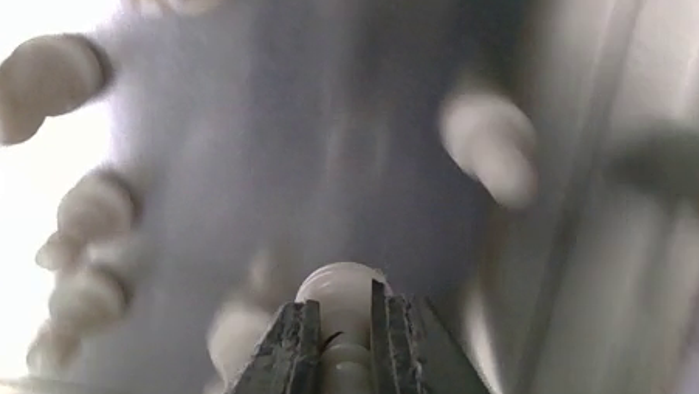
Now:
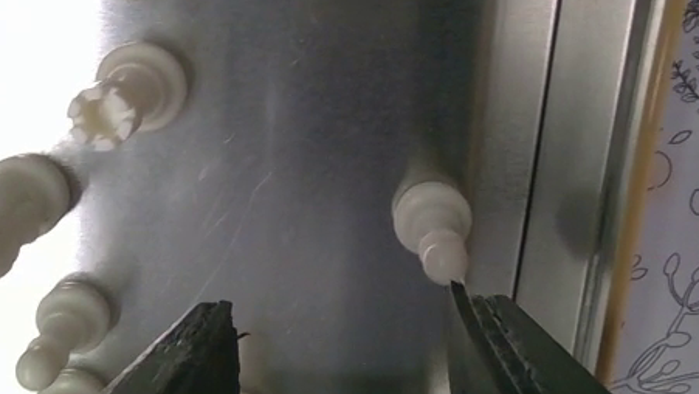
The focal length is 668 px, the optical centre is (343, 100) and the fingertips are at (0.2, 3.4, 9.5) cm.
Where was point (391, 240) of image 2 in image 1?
[437, 155]
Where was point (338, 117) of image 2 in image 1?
[398, 16]
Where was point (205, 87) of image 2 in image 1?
out of view
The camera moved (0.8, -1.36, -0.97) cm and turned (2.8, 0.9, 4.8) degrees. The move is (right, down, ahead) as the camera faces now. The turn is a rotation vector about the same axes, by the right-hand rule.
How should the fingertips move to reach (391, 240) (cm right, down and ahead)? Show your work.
In image 1: (437, 155)
Lens distortion: small
Without the rotation = (437, 155) rotated by (-2.8, -0.9, -4.8) degrees = (432, 180)
Parallax in y = 180 - 240 = -60 px
Pixels from centre = 180 - 100 = 80 px
Depth = (focal length * move down - pixels from centre * move ahead) / parallax = (668 * (-1.36) - 80 * (-0.97)) / (-60) = (-908.48 - (-77.6)) / (-60) = -830.88 / (-60) = 13.8 cm
Right of the camera = (x - centre x) * depth / focal length = (391 - 343) * 13.8 / 668 = 1.0 cm
Down from the camera = (y - centre y) * depth / focal length = (240 - 100) * 13.8 / 668 = 2.9 cm
From the fingertips = (right, down, depth) - fingertips = (1.0, 2.9, 13.8) - (0.2, 3.4, 9.5) = (0.8, -0.5, 4.3) cm
Between the fingers? no
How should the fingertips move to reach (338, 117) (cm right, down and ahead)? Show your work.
In image 1: (398, 16)
Lens distortion: small
Without the rotation = (398, 16) rotated by (-2.8, -0.9, -4.8) degrees = (381, 45)
Parallax in y = 45 - 117 = -72 px
Pixels from centre = 45 - 100 = -55 px
Depth = (focal length * move down - pixels from centre * move ahead) / parallax = (668 * (-1.36) - (-55) * (-0.97)) / (-72) = (-908.48 - 53.35) / (-72) = -961.83 / (-72) = 13.4 cm
Right of the camera = (x - centre x) * depth / focal length = (338 - 343) * 13.4 / 668 = -0.1 cm
Down from the camera = (y - centre y) * depth / focal length = (117 - 100) * 13.4 / 668 = 0.3 cm
From the fingertips = (right, down, depth) - fingertips = (-0.1, 0.3, 13.4) - (0.2, 3.4, 9.5) = (-0.3, -3.1, 3.9) cm
Between the fingers? no
